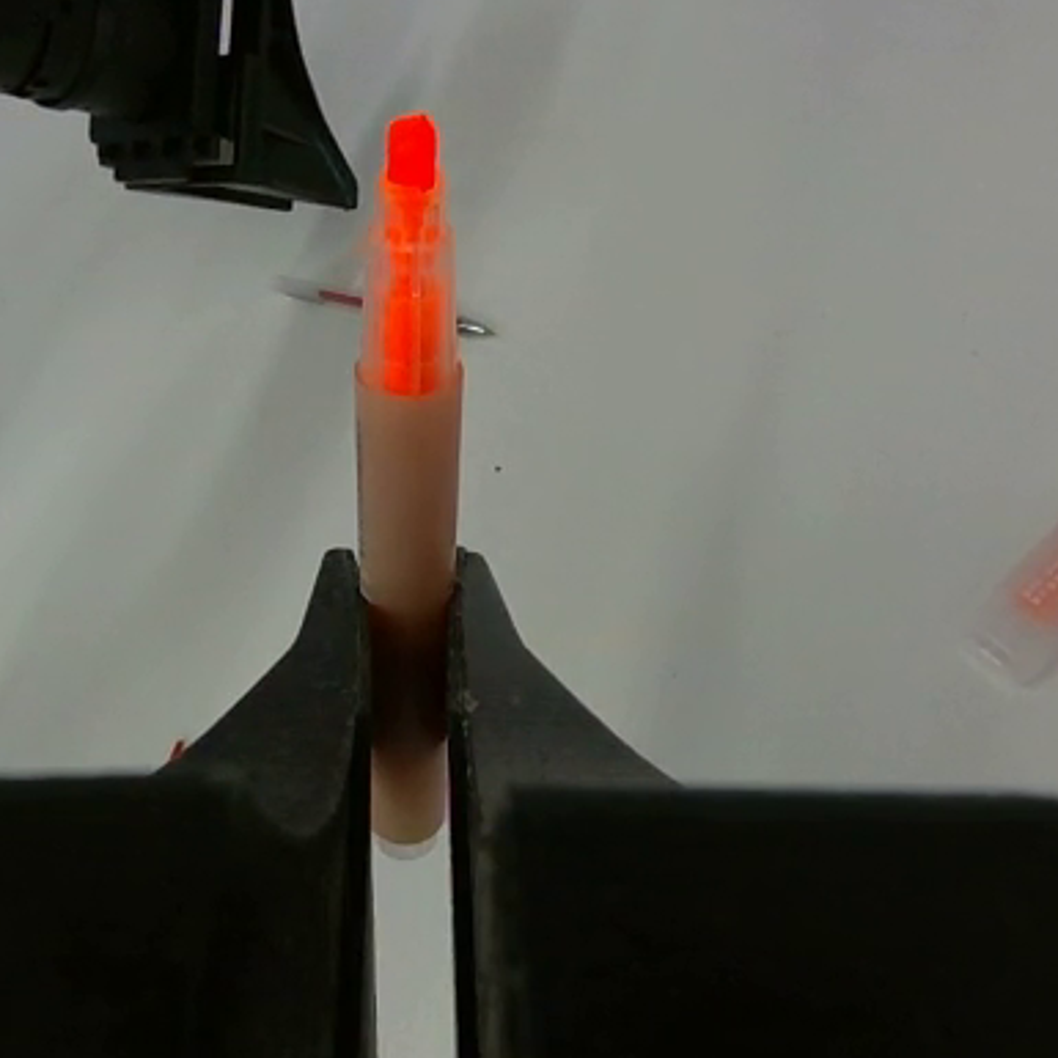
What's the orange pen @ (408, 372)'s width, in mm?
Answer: 10 millimetres
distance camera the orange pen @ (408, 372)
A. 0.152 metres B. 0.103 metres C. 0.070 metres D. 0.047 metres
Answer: B
